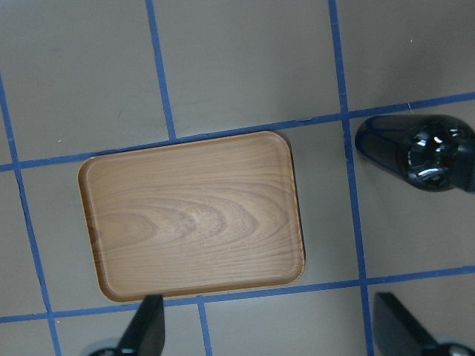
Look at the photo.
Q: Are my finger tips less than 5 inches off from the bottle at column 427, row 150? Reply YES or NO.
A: NO
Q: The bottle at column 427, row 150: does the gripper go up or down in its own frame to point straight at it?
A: up
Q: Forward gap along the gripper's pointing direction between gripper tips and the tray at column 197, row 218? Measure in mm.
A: 339 millimeters
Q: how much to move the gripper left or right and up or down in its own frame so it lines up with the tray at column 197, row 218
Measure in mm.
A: 75 millimeters left and 36 millimeters down
